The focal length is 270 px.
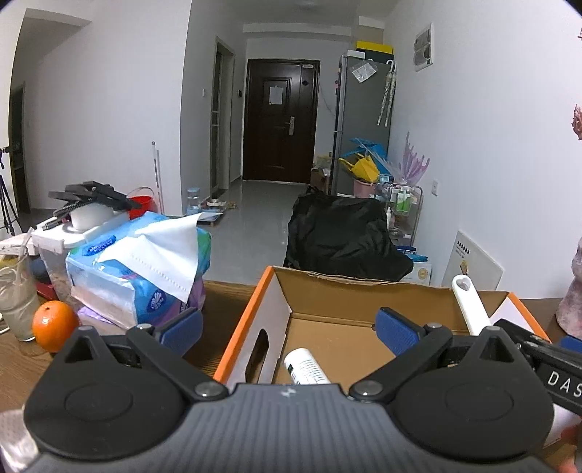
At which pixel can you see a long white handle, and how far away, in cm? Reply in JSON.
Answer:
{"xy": [469, 306], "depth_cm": 24.6}

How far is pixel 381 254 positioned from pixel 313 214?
14.93 inches

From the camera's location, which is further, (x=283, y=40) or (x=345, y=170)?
(x=283, y=40)

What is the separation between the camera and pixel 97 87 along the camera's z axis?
1926 millimetres

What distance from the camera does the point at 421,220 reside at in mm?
1683

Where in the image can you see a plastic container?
[55, 244]

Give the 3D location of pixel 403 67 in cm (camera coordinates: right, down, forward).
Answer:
(103.6, -159.2, 194.0)

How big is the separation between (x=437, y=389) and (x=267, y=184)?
4352 millimetres

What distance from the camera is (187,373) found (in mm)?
65

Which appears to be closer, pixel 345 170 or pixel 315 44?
pixel 345 170

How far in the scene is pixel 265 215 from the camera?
9.563 ft

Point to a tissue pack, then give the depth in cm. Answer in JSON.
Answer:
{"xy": [138, 269], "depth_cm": 20.0}

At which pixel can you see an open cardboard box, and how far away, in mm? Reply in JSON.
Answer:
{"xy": [255, 309], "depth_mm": 239}

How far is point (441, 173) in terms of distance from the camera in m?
1.402

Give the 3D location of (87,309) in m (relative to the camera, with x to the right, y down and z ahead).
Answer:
(-0.197, 0.065, 0.206)

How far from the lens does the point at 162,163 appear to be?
2.267m

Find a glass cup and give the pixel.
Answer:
[15, 298]

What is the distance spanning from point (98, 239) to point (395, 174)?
2057 mm

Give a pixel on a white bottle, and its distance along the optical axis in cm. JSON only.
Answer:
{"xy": [307, 368], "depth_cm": 23.0}

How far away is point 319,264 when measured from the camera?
123.0cm

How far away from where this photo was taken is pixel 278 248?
7.226 ft

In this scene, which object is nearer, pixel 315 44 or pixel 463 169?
pixel 463 169

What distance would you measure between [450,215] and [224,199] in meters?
2.620
